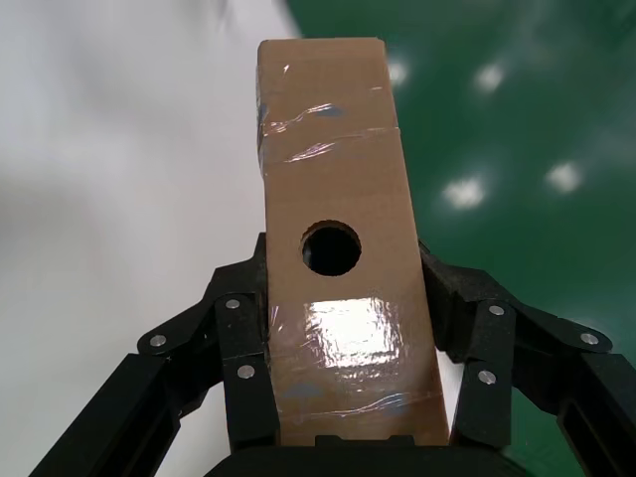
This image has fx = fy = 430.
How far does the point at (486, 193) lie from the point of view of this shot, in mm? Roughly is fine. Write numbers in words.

Six hundred ninety-three millimetres.

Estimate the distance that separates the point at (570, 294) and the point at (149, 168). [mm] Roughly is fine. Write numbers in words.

Six hundred sixteen millimetres.

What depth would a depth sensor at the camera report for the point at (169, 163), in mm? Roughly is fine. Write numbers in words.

Five hundred ninety millimetres.

